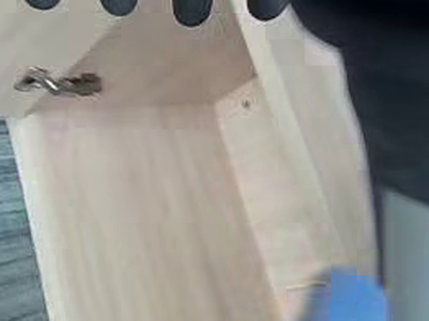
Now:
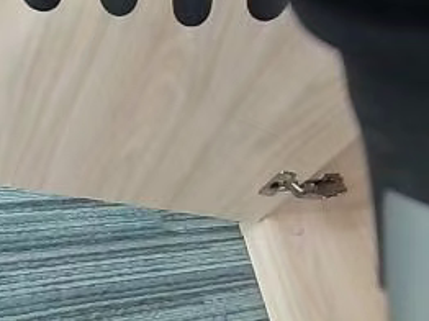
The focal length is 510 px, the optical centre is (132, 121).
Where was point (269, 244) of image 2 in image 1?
[31, 140]
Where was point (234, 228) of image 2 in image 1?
[0, 122]
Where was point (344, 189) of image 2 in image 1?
[100, 88]
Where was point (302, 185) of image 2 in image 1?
[57, 83]
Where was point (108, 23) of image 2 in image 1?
out of view
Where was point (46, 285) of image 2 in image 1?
out of view
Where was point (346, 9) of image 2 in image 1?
on the gripper
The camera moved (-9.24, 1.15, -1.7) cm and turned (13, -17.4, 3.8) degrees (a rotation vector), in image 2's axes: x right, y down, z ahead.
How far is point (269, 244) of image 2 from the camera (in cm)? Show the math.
Same point in image 1: (31, 140)
Lens distortion: small
Corrected for the turn = (31, 140) rotated by (-13, 17.4, -3.8) degrees = (193, 260)
Shift in x = 193 − 269 = -76 px
Pixels from centre = 193 − 132 = 61 px
Depth = (focal length × move right − pixels from centre × move ahead) ÷ shift = (510 × (-9.24) − 61 × (-1.7)) ÷ (-76) = (-4712.4 − (-103.7)) ÷ (-76) = -4608.7 ÷ (-76) = 60.6 cm
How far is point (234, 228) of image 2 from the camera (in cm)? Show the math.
Same point in image 1: (0, 122)
Lens distortion: small
Corrected for the turn = (0, 122) rotated by (-13, 17.4, -3.8) degrees = (161, 242)
Shift in x = 161 − 234 = -73 px
Pixels from centre = 161 − 132 = 29 px
Depth = (focal length × move right − pixels from centre × move ahead) ÷ shift = (510 × (-9.24) − 29 × (-1.7)) ÷ (-73) = (-4712.4 − (-49.3)) ÷ (-73) = -4663.1 ÷ (-73) = 63.9 cm
